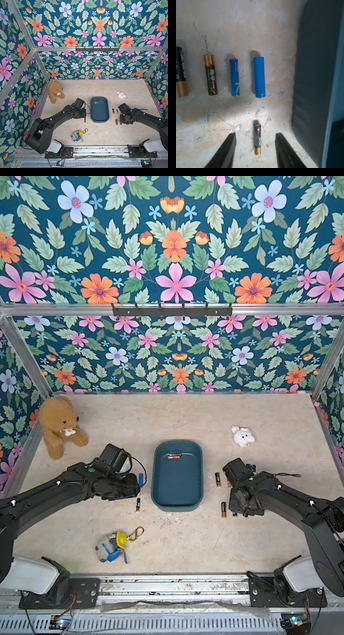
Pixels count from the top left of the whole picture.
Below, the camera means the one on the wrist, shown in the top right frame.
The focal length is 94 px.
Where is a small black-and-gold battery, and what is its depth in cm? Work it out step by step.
Position in the image: (256, 139)
Endpoints: (257, 122), (257, 155)
Apparent size = 155 - 122 = 33 px
Real size ≈ 4.6 cm
Distance from the camera = focal length × real size / apparent size = 94 × 4.6 / 33 = 13.1 cm
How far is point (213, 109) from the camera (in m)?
0.119
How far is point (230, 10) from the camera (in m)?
0.109
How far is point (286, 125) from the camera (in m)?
0.156
